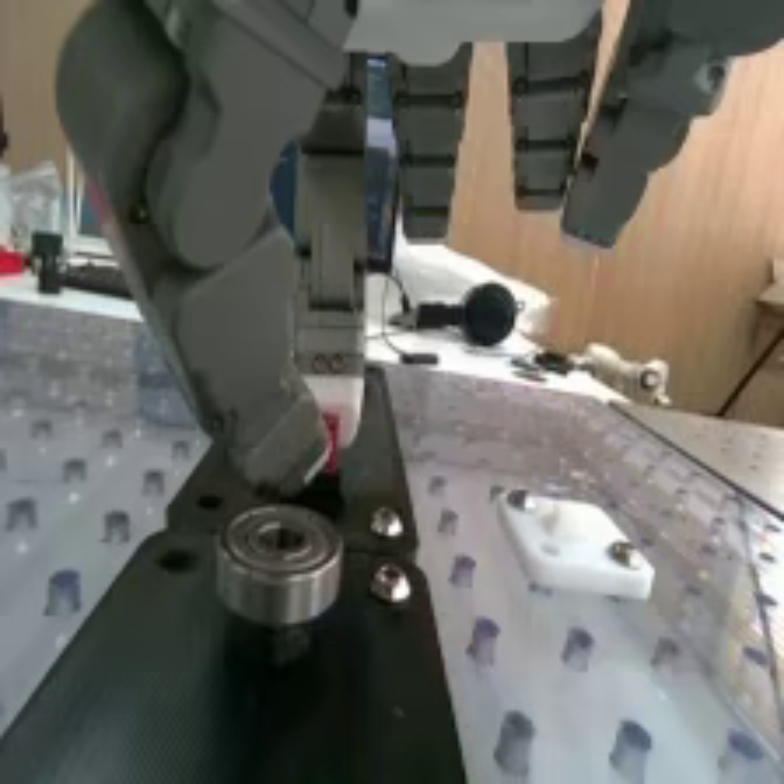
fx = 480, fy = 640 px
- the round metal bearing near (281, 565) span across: 2.2 centimeters
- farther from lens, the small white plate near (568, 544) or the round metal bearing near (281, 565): the small white plate
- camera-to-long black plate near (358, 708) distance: 8.2 centimeters
